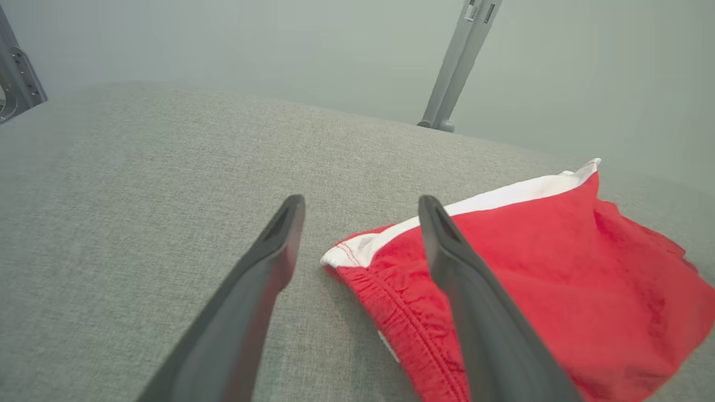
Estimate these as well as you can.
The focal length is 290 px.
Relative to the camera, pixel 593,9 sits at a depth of 20.6 inches.
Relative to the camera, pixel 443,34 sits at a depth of 22.1 inches.
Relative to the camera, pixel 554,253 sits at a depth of 8.8 inches.
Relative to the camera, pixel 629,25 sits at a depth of 21.2 inches.
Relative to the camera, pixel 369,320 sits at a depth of 7.0 inches.
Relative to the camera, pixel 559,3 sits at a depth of 20.5 inches.
